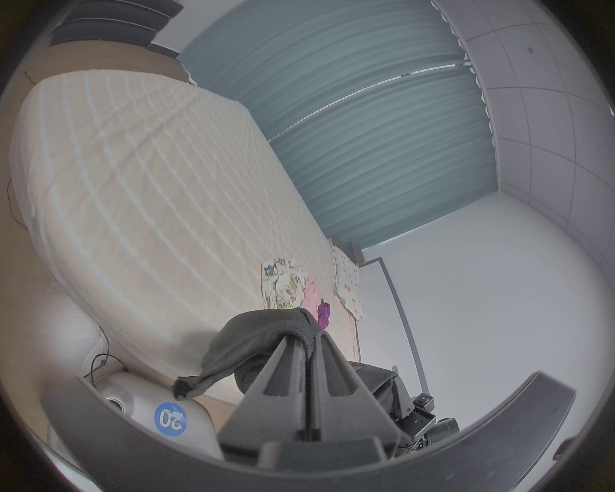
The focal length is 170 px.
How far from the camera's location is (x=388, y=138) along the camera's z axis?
1394 mm

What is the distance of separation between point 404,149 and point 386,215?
783mm

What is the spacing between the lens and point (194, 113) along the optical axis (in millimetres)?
495

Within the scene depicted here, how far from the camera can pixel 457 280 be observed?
112.0 cm

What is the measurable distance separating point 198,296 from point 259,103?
182.2cm

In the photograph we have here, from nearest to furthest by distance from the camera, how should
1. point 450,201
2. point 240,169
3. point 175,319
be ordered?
point 175,319 < point 240,169 < point 450,201

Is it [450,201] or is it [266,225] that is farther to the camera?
[450,201]

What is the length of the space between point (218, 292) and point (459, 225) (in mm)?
2317

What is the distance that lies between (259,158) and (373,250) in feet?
5.444

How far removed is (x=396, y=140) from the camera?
4.555ft

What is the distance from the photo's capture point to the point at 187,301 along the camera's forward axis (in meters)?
0.298

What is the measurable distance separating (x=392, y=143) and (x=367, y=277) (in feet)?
4.687

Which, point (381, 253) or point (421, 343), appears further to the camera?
point (381, 253)

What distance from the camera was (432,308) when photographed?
1.088 meters

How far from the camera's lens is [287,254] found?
31.68 inches

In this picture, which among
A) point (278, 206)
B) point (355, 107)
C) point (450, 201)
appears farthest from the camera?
point (450, 201)

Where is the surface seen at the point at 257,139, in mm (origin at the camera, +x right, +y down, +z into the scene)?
(-352, -760, 1038)

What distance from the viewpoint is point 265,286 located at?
0.536m

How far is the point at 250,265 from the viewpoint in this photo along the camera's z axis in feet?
1.748

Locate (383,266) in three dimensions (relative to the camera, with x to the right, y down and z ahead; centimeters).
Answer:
(84.4, 22.2, 170.8)

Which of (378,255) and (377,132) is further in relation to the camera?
(378,255)

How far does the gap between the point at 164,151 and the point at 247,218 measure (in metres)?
0.365

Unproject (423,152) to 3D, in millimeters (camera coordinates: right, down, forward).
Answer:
(1247, -999, 1402)
